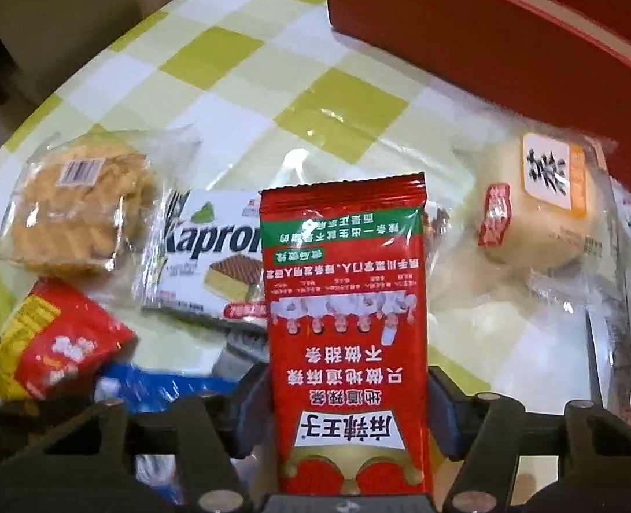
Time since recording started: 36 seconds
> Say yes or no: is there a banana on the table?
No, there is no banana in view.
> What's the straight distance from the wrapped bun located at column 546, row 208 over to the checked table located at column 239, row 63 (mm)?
203
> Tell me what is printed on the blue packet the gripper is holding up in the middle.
The packet held in the middle is red, not blue, and it has Chinese writing printed on it.
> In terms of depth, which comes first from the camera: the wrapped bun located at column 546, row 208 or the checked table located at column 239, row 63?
wrapped bun
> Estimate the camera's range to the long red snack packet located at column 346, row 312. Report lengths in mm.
128
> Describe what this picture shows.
A black gripper holds a red snack packet with Chinese writing above a table with a green-and-white checked cover, where other wrapped snacks and a large red object lie.
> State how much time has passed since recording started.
36 seconds have passed since recording started.
